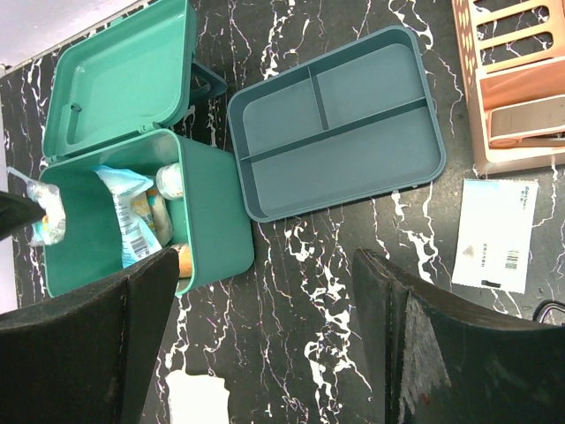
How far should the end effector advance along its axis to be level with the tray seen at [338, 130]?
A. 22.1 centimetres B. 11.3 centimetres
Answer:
A
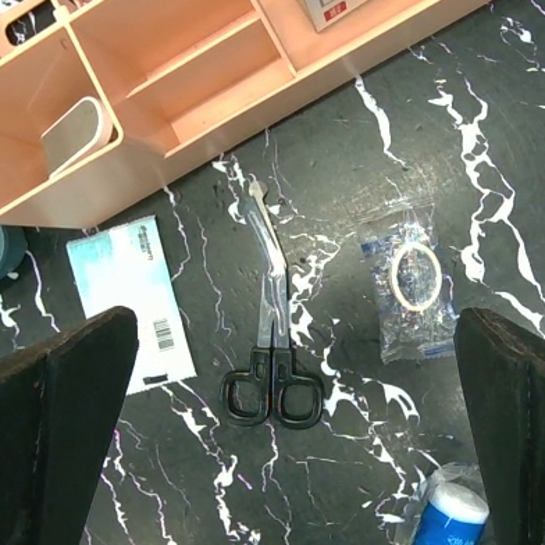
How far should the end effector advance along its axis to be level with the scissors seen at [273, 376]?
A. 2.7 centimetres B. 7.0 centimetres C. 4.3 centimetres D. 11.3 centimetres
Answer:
B
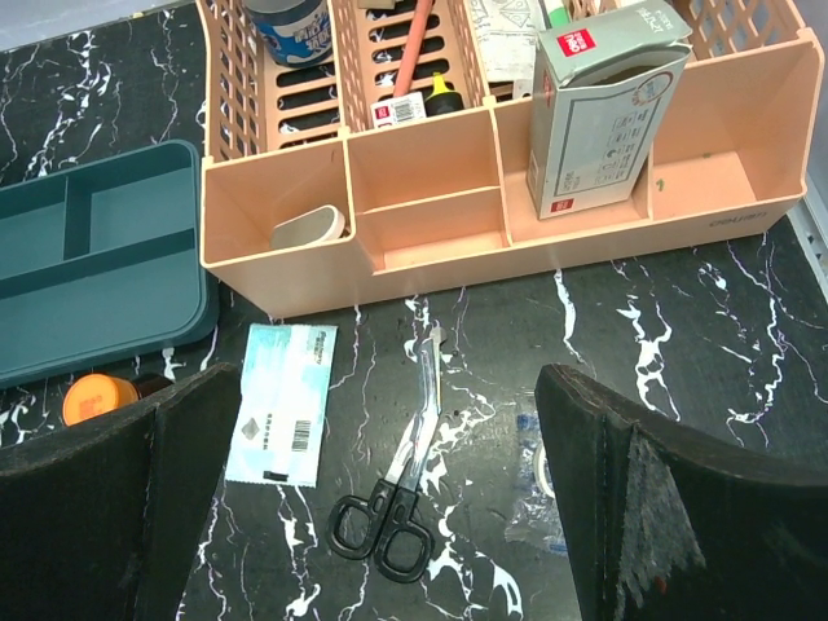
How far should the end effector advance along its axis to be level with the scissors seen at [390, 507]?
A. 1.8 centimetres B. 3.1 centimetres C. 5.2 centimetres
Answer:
A
